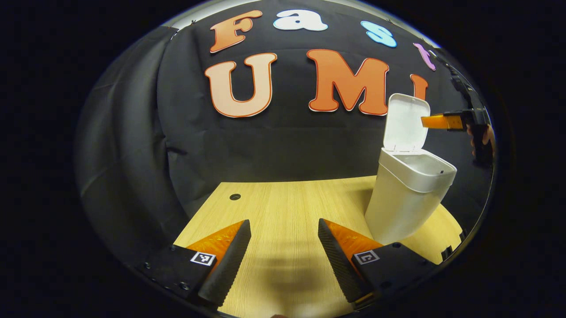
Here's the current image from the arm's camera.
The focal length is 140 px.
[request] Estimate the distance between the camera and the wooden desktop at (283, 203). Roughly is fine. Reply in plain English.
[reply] Its depth is about 57 cm.
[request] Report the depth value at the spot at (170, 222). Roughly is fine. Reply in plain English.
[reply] It's 45 cm away.
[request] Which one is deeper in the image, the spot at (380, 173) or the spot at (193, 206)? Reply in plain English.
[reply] I'd go with the spot at (193, 206).
